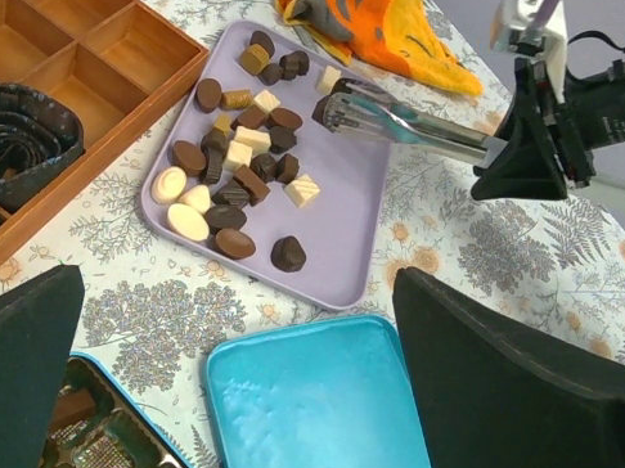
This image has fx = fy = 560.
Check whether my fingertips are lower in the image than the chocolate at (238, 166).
yes

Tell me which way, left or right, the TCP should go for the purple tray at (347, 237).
right

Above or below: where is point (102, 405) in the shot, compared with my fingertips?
below

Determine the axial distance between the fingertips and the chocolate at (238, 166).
28.0 centimetres

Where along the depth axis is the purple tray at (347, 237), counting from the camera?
53.9 centimetres

